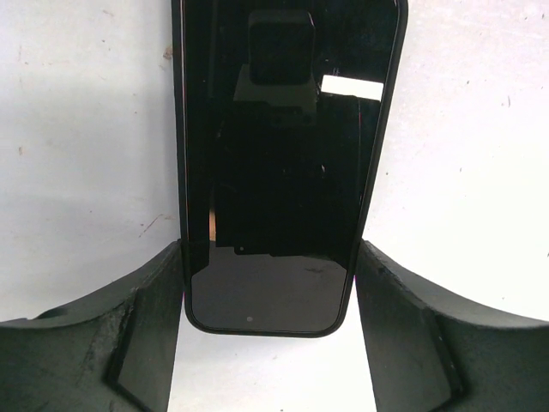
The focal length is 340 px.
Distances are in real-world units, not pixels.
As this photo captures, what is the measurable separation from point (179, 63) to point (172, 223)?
0.209ft

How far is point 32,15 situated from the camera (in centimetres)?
10.5

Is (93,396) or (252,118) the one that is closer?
(93,396)

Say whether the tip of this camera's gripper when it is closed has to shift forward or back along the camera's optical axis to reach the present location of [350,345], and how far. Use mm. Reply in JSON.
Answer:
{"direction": "forward", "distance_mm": 42}

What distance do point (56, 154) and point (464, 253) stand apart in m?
0.19

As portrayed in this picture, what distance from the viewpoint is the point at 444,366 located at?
0.07 metres

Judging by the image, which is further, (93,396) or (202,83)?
(202,83)

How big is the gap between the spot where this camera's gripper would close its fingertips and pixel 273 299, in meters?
0.03

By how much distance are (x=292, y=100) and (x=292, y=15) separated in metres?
0.03

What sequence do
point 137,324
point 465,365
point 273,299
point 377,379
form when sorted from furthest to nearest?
point 273,299 → point 377,379 → point 137,324 → point 465,365

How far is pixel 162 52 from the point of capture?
4.51 inches

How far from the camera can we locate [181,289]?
0.13m

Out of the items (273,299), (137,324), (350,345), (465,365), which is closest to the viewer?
(465,365)

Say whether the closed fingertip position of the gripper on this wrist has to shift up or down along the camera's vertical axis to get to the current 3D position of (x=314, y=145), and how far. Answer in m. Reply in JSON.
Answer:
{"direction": "up", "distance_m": 0.042}

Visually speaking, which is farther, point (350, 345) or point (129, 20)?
point (350, 345)

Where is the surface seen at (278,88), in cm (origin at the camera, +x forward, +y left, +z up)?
(12.0, 0.0, 4.3)

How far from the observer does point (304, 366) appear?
0.19 metres

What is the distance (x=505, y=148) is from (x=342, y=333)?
0.404ft

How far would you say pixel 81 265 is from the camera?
144 millimetres

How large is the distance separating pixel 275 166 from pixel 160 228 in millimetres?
56

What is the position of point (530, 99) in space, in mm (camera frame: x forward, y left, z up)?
(143, -109, 47)

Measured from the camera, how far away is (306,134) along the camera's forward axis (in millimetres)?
127

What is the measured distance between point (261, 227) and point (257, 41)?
0.07 meters

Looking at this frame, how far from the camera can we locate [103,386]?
0.07 meters

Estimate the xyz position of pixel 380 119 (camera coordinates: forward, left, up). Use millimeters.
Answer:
(130, -40, 35)

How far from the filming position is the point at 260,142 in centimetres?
12.7

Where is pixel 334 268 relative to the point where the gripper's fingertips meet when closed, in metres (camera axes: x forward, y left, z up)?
(0.002, -0.027, -0.009)
